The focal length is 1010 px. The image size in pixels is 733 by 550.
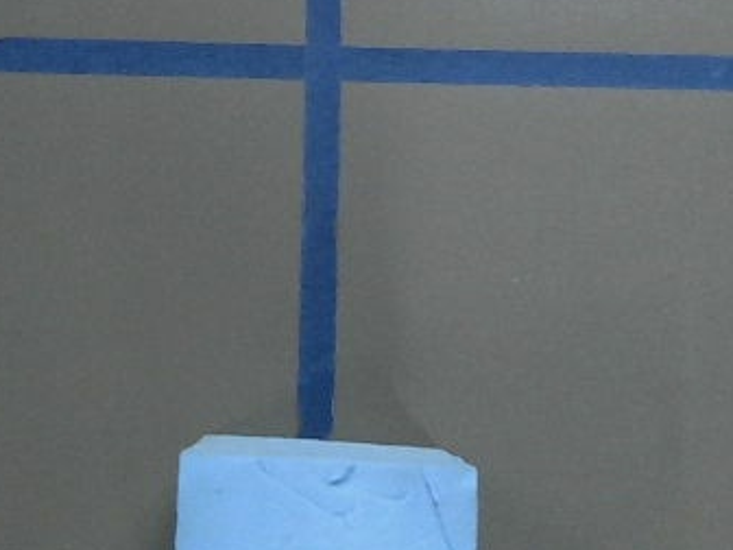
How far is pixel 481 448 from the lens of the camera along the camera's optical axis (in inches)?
9.94

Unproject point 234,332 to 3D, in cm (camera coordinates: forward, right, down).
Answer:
(25.1, -3.3, 1.4)

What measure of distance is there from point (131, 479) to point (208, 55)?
0.108m

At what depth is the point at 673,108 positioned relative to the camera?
0.862 ft

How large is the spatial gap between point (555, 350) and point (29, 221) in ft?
0.447

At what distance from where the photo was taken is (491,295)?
10.07 inches

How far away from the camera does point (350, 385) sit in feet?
0.826

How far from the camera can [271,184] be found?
255mm

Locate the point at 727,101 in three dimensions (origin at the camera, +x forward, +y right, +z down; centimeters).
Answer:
(26.4, 9.3, -4.5)

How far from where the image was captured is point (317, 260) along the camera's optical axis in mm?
254

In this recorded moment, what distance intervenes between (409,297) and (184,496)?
0.086 meters

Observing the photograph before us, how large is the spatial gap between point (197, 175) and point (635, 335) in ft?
0.386

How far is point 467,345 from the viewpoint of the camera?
254 mm

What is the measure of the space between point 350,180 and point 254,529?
99 millimetres

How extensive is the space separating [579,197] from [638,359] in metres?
0.043

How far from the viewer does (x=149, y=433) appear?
0.814ft

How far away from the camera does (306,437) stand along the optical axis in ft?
0.820

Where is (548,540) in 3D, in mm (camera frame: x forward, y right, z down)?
(251, 44, 65)
